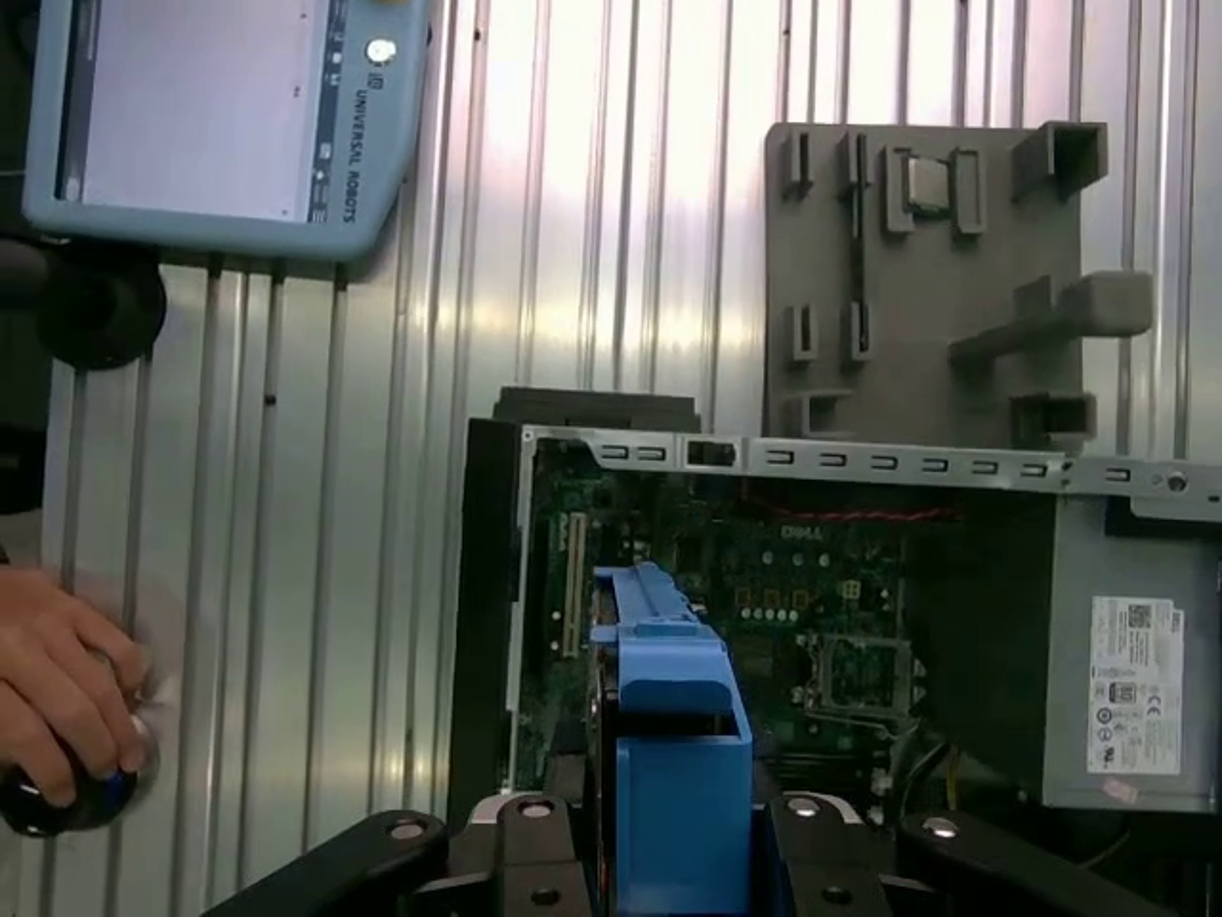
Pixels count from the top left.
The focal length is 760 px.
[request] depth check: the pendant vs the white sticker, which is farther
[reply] the pendant
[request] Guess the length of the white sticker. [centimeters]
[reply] 7.8 centimeters
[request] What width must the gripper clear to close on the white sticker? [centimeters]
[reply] 4.2 centimeters
